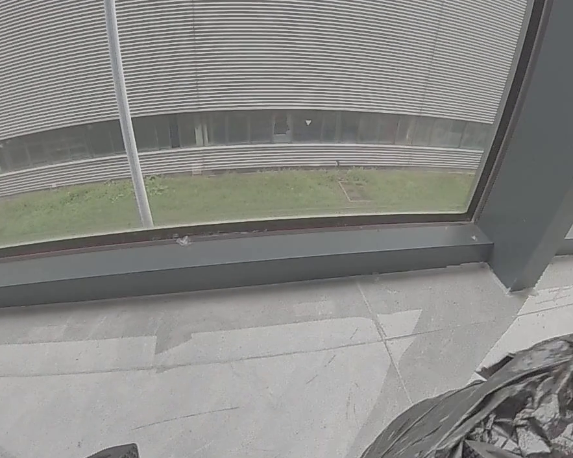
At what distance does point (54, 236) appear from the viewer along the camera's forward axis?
18.44 inches

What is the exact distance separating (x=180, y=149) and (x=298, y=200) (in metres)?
0.189

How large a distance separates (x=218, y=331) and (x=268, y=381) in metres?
0.096

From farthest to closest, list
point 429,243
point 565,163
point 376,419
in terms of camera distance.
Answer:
1. point 429,243
2. point 565,163
3. point 376,419

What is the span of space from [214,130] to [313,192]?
173 mm

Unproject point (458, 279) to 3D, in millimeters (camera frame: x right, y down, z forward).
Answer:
(279, 77, 508)

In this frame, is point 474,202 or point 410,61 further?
point 474,202

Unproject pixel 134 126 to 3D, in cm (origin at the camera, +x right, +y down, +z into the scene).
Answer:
(-19.9, -13.8, 42.5)

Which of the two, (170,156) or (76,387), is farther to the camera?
(170,156)

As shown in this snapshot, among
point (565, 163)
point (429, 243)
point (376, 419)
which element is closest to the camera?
point (376, 419)

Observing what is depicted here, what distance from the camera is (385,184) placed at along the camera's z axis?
0.535 m

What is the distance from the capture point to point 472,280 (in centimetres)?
51.0

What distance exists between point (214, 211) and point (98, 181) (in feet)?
0.568

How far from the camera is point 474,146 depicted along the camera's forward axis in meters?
0.521

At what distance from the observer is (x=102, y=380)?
1.111ft

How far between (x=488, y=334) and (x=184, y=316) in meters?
0.422

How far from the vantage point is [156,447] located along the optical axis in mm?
281

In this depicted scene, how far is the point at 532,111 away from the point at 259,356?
0.519 metres

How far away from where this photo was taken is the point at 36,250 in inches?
17.86

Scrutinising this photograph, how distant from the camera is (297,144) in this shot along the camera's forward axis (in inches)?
18.92

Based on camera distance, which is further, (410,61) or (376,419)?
(410,61)

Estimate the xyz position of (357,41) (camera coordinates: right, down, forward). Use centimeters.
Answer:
(9.1, -24.8, 41.9)

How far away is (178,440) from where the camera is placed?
0.951 feet
